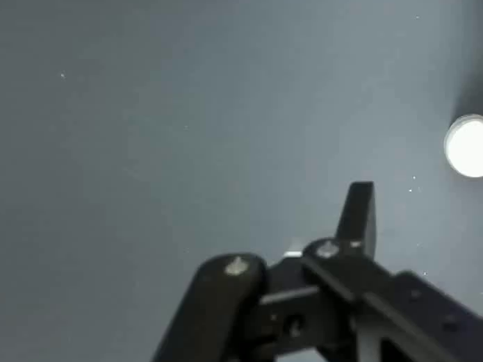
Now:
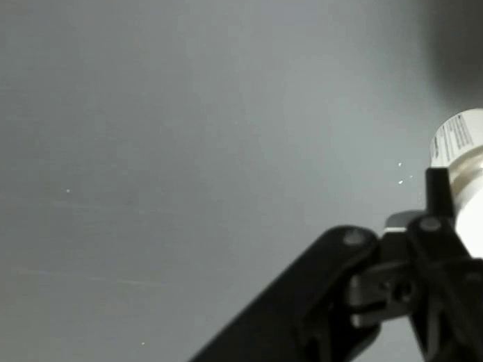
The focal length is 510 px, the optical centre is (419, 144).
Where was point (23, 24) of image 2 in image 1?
[206, 12]
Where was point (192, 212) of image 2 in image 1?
[262, 167]
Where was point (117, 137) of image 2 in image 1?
[234, 100]
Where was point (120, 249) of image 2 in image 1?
[202, 177]
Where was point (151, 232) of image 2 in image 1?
[228, 172]
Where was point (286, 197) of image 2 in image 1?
[329, 176]
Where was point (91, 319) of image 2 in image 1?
[159, 222]
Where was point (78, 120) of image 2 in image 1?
[214, 82]
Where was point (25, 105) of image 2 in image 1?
[184, 62]
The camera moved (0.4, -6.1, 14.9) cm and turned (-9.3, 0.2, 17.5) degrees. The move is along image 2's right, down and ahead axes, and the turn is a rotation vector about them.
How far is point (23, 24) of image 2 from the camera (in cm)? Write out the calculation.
Match in image 1: (206, 12)
Lens distortion: small
Corrected for the turn = (206, 12) rotated by (9.3, -0.2, -17.5) degrees = (150, -4)
Parallax in x = 150 − 23 = 127 px
Pixels from centre = 150 − 419 = -269 px
Depth = (focal length × move right − pixels from centre × move ahead) ÷ parallax = (510 × 0.4 − (-269) × 14.9) ÷ 127 = (204 − (-4008.1)) ÷ 127 = 4212.1 ÷ 127 = 33.2 cm
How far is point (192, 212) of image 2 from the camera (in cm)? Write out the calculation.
Match in image 1: (262, 167)
Lens distortion: small
Corrected for the turn = (262, 167) rotated by (9.3, -0.2, -17.5) degrees = (262, 132)
Parallax in y = 132 − 212 = -80 px
Pixels from centre = 132 − 144 = -12 px
Depth = (focal length × move down − pixels from centre × move ahead) ÷ parallax = (510 × (-6.1) − (-12) × 14.9) ÷ (-80) = (-3111 − (-178.8)) ÷ (-80) = -2932.2 ÷ (-80) = 36.7 cm
